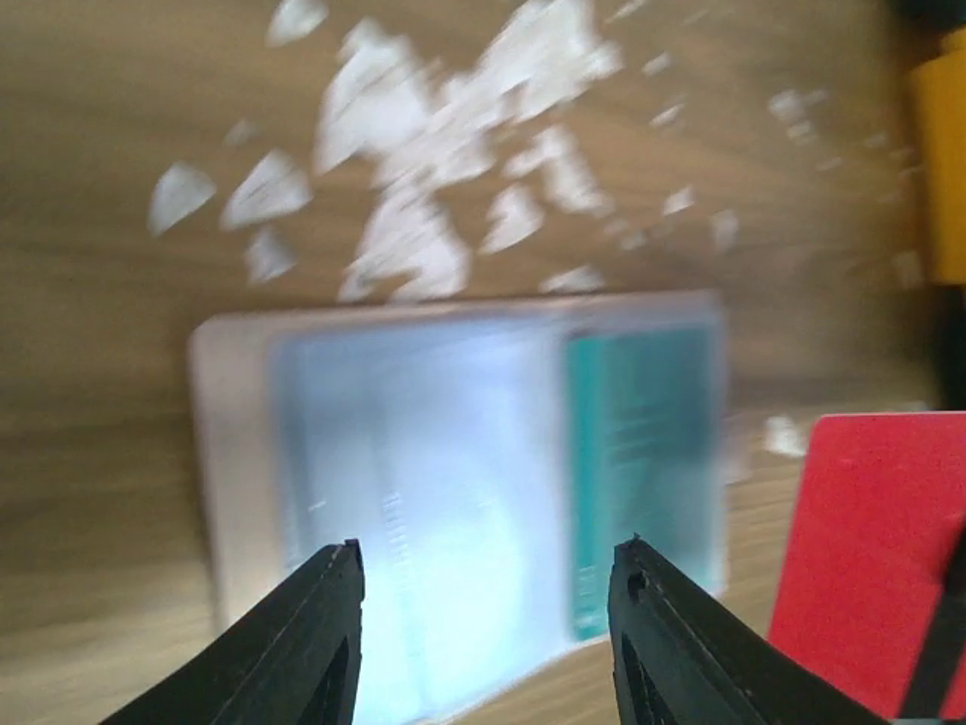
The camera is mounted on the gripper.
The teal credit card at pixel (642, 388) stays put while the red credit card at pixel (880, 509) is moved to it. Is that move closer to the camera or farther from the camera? farther
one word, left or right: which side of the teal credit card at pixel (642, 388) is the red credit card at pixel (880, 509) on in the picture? right
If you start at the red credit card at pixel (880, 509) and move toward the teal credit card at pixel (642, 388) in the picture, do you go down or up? up
